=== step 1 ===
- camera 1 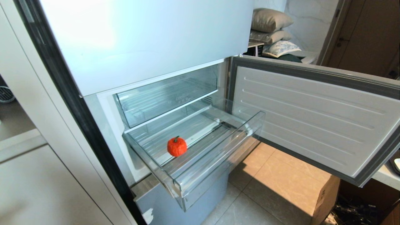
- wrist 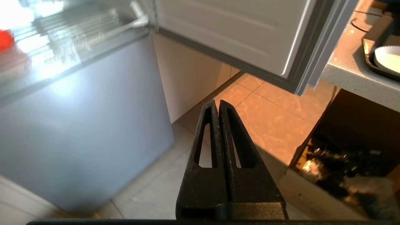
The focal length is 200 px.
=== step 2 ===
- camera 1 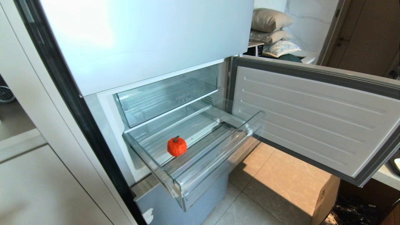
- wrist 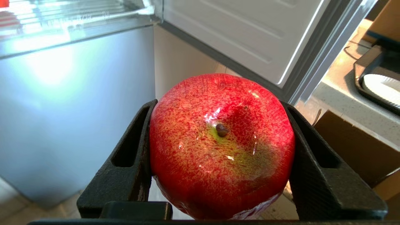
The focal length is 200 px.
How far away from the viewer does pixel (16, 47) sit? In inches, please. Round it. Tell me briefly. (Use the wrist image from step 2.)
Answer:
Approximately 18 in.
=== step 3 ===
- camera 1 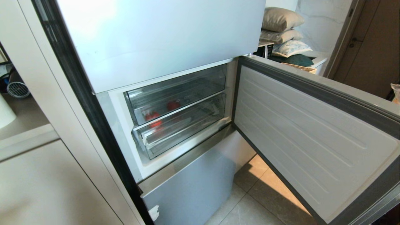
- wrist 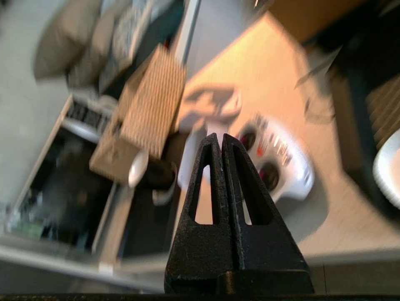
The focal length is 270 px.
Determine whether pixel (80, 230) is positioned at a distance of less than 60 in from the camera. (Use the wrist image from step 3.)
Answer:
Yes
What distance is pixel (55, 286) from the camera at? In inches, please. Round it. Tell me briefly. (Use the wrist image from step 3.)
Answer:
25 in, roughly.
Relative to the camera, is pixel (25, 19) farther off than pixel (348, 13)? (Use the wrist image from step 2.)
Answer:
Yes
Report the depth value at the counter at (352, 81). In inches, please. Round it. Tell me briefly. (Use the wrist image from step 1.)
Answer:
The depth is 16 in.
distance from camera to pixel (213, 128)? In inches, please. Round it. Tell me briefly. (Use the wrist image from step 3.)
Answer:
Approximately 24 in.
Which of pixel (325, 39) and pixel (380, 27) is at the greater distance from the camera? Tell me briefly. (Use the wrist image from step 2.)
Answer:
Pixel (380, 27) is the farther one.
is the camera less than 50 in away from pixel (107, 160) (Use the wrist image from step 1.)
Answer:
Yes
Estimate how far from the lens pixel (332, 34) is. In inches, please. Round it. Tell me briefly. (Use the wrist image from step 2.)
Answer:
About 12 in from the camera.
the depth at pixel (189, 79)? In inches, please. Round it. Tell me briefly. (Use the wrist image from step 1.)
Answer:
Depth: 45 in.
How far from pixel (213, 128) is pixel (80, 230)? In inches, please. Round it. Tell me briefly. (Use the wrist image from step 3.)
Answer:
The distance is about 25 in.
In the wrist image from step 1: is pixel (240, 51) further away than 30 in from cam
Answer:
No
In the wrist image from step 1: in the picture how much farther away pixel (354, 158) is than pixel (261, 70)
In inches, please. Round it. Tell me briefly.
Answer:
Looks like 25 in.
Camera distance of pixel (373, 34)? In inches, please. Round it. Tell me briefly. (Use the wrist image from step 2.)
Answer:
I'd say 24 in.
